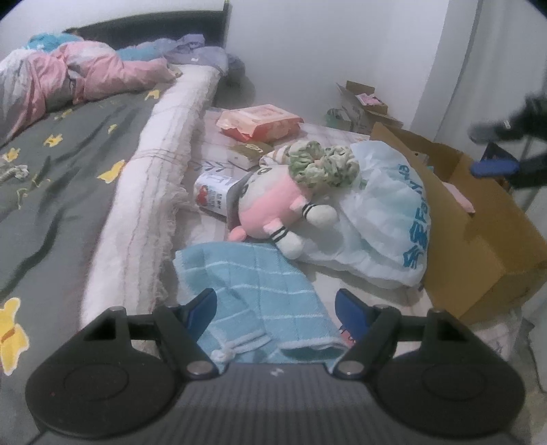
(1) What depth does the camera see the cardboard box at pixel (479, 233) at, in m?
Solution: 0.23 meters
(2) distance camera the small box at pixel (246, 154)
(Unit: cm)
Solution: 43 centimeters
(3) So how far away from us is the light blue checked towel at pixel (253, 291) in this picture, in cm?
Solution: 23 centimeters
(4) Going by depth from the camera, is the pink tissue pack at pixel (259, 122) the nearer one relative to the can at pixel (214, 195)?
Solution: no
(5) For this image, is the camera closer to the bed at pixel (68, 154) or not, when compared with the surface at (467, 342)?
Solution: no
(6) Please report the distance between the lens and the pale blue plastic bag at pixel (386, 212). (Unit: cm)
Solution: 26 centimeters
